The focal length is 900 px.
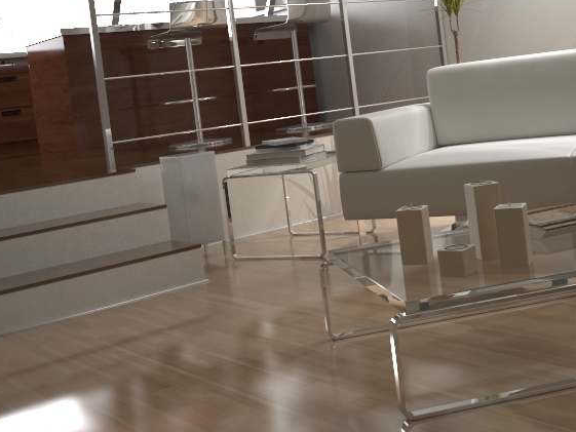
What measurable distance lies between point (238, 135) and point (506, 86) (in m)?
2.54

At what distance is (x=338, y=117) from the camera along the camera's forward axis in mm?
6420

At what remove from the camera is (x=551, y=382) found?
2040 mm

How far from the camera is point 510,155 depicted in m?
3.18

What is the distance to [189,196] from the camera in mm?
4069

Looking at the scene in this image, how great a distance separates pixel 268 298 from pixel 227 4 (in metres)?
1.91

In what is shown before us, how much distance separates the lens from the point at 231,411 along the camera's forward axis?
2131 mm

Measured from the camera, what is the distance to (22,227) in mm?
3637

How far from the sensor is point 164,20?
8209 millimetres

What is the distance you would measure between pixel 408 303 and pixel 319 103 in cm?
477

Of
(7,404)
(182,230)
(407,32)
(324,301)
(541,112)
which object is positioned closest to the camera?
(7,404)

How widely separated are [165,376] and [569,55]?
2.16 metres

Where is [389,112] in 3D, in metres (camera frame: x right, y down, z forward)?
(0.41, -0.42, 3.57)

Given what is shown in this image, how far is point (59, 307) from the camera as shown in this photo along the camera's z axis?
10.8ft

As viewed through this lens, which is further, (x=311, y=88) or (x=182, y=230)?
(x=311, y=88)

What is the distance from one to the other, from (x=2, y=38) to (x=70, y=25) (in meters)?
0.72

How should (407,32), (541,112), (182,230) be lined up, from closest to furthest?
(541,112) → (182,230) → (407,32)

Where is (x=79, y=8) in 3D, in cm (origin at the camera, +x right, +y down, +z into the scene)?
(-183, -182, 780)

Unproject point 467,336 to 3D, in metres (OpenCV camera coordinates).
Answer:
(0.48, 0.32, 2.46)

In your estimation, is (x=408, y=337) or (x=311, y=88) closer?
(x=408, y=337)

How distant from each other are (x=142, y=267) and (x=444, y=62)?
2.72m

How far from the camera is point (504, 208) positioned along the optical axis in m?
2.06
